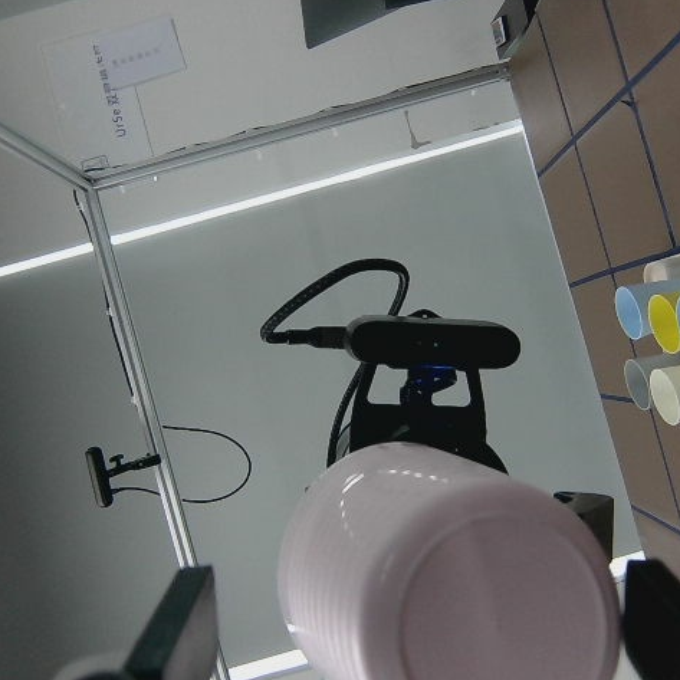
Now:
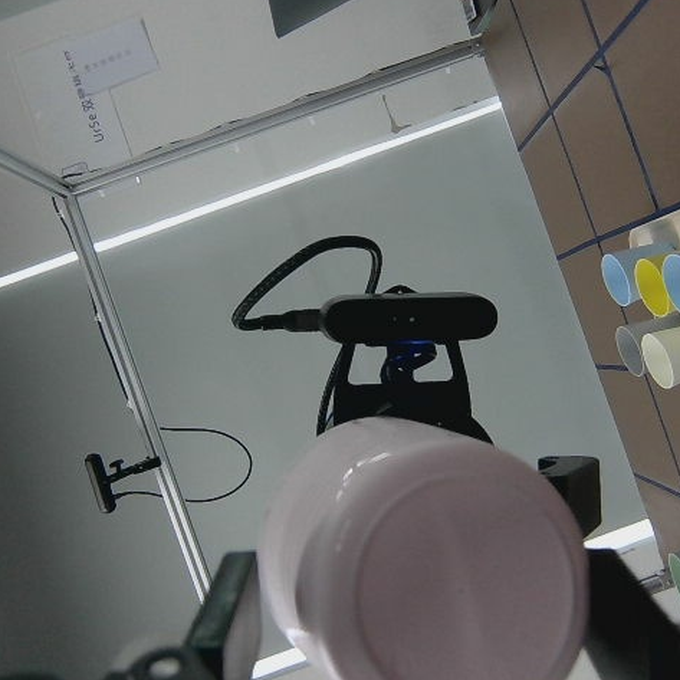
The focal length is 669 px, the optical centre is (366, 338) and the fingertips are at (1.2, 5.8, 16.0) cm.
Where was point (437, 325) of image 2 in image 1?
[460, 352]
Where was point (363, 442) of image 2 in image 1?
[396, 473]
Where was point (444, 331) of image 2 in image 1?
[467, 358]
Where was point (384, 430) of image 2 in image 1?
[415, 461]
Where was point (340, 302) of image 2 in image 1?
[366, 323]
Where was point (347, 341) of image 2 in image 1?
[369, 362]
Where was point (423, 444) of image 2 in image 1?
[462, 482]
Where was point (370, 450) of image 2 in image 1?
[408, 484]
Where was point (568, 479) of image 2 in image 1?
[588, 517]
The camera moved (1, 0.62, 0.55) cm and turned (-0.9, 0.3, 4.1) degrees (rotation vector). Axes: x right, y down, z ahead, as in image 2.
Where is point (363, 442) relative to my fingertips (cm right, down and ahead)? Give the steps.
Match in image 1: (396, 473)
Lens distortion: small
Without the rotation = (396, 473) rotated by (0.9, -0.3, -4.1) degrees = (402, 460)
Parallax in x = 402 - 363 = 39 px
Pixels from centre = 402 - 366 = 36 px
Depth = (focal length · move right - pixels from centre · move ahead) / parallax = (669 · 1 - 36 · 0.55) / 39 = (669 - 19.8) / 39 = 649.2 / 39 = 16.6 cm
Right of the camera = (x - centre x) · depth / focal length = (363 - 366) · 16.6 / 669 = -0.1 cm
Down from the camera = (y - centre y) · depth / focal length = (442 - 338) · 16.6 / 669 = 2.6 cm
From the fingertips = (right, down, depth) - fingertips = (-0.1, 2.6, 16.6) - (1.2, 5.8, 16.0) = (-1.3, -3.2, 0.6) cm
Between the fingers? no
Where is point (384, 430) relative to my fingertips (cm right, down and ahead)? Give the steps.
Match in image 1: (415, 461)
Lens distortion: small
Without the rotation = (415, 461) rotated by (0.9, -0.3, -4.1) degrees = (420, 446)
Parallax in x = 420 - 384 = 36 px
Pixels from centre = 420 - 366 = 54 px
Depth = (focal length · move right - pixels from centre · move ahead) / parallax = (669 · 1 - 54 · 0.55) / 36 = (669 - 29.7) / 36 = 639.3 / 36 = 17.8 cm
Right of the camera = (x - centre x) · depth / focal length = (384 - 366) · 17.8 / 669 = 0.5 cm
Down from the camera = (y - centre y) · depth / focal length = (430 - 338) · 17.8 / 669 = 2.4 cm
From the fingertips = (right, down, depth) - fingertips = (0.5, 2.4, 17.8) - (1.2, 5.8, 16.0) = (-0.7, -3.4, 1.8) cm
Between the fingers? no
